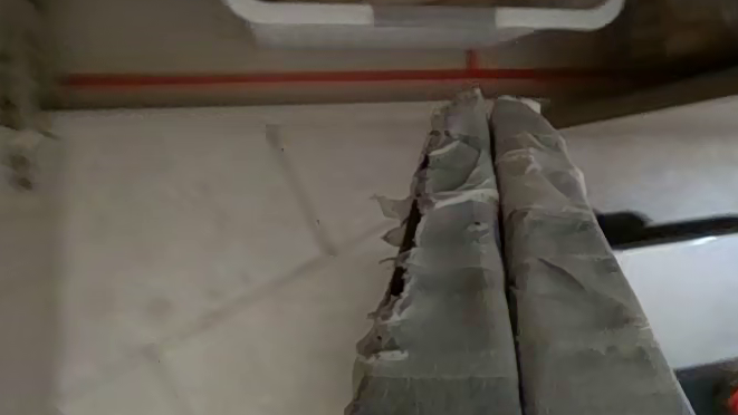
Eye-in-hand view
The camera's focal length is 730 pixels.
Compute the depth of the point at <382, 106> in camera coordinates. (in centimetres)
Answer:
about 60.4 cm
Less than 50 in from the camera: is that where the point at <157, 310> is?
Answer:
yes
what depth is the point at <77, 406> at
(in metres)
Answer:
about 0.670 m
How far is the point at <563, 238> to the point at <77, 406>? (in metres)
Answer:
about 0.664 m
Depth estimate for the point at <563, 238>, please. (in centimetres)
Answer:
about 9.3 cm
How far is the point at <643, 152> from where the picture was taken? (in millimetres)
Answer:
about 741 mm
